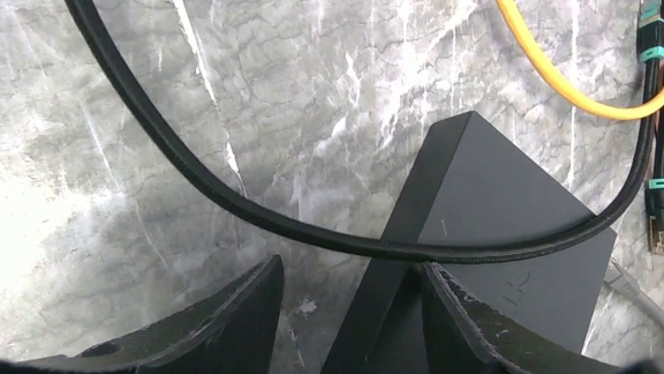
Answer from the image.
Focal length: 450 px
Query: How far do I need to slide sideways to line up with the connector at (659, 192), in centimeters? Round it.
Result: Right by 17 cm.
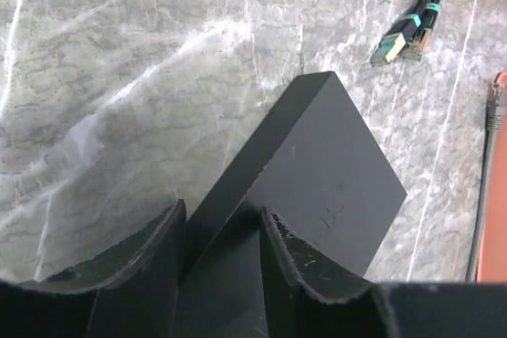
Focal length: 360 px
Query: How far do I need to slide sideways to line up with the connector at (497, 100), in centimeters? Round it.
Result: Right by 24 cm.
